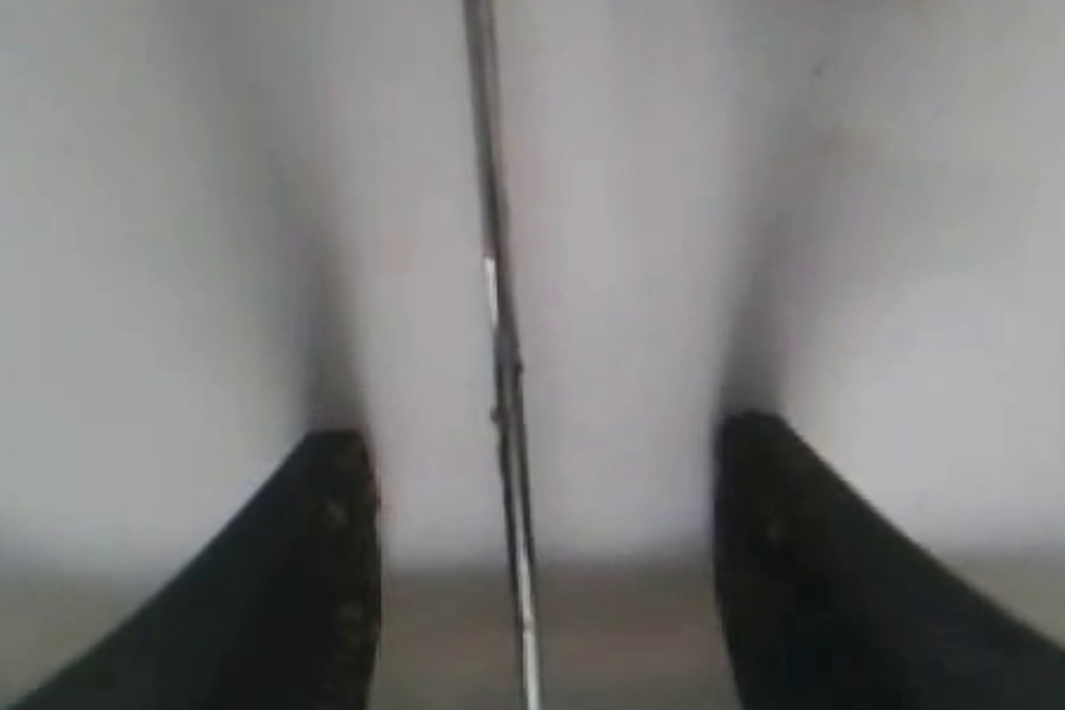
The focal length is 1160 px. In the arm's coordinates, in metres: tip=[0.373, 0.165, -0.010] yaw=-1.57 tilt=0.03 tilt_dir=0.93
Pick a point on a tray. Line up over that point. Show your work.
Tray: pixel (60, 22)
Where the gripper would land: (541, 474)
Error right in the picture ≈ -0.049 m
Error up in the picture ≈ 0.048 m
Picture right, in the arm's axes = (cos(yaw), sin(yaw)) = (cos(-1.57), sin(-1.57)) = (0.001, -1.000)
Picture up, in the arm's axes = (-sin(yaw), cos(yaw)) = (1.000, 0.001)
Move = error right · picture right + error up · picture up = -0.049 · (0.001, -1.000) + 0.048 · (1.000, 0.001) = (0.048, 0.049) m
New position = tip + move = (0.373, 0.165) + (0.048, 0.049) = (0.421, 0.214) m
Distance to move = √(0.048² + 0.049²) = 0.069 m
Lined up before moving (within 0.02 m)? 0.069 ≥ 0.02, so no
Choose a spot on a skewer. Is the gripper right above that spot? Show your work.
Skewer: pixel (493, 237)
Where the gripper would land: (541, 474)
Error right in the picture ≈ -0.006 m
Error up in the picture ≈ 0.027 m
Picture right, in the arm's axes = (cos(yaw), sin(yaw)) = (cos(-1.57), sin(-1.57)) = (0.001, -1.000)
Picture up, in the arm's axes = (-sin(yaw), cos(yaw)) = (1.000, 0.001)
Move = error right · picture right + error up · picture up = -0.006 · (0.001, -1.000) + 0.027 · (1.000, 0.001) = (0.027, 0.006) m
New position = tip + move = (0.373, 0.165) + (0.027, 0.006) = (0.400, 0.171) m
Distance to move = √(0.027² + 0.006²) = 0.028 m
Lined up (within 0.02 m)? 0.028 ≥ 0.02, so no
